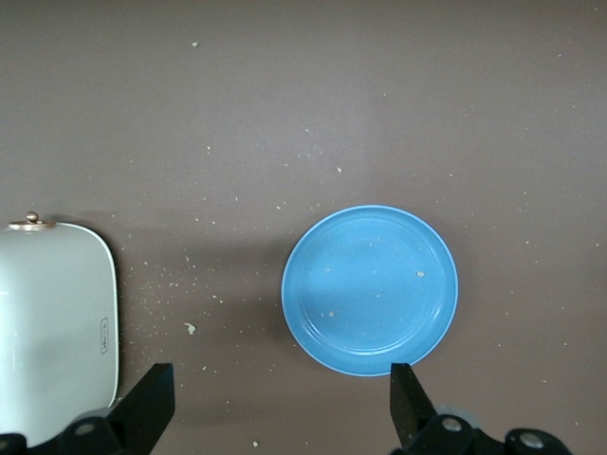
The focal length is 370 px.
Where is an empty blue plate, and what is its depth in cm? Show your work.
Pixel: (370, 289)
Edge pixels: (288, 323), (451, 257)
Apparent size = √((451 − 288)² + (323 − 257)²) = 176 px
Real size ≈ 19.9 cm
Depth = focal length × real size / apparent size = 370 × 19.9 / 176 = 41.8 cm
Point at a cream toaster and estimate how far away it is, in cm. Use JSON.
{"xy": [52, 323], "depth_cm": 30.9}
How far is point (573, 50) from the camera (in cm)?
41.2
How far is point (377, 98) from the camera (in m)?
0.412
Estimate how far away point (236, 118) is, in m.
0.410
